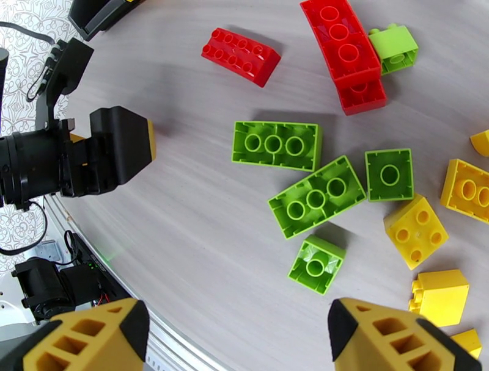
Question: A point further along the ray from the yellow lego near column 415, row 228 past the green brick near column 280, row 144 lies on which side of the green brick near column 280, row 144, left or right?
Answer: Left

Question: After a horizontal flip of this photo, the gripper would be on which side of the yellow lego near column 415, row 228: left or right?
Answer: Right

Question: If the image were spun half a turn in its own plane, would the green brick near column 280, row 144 lie to the right or left of the yellow brick near column 459, row 190?
Answer: Right

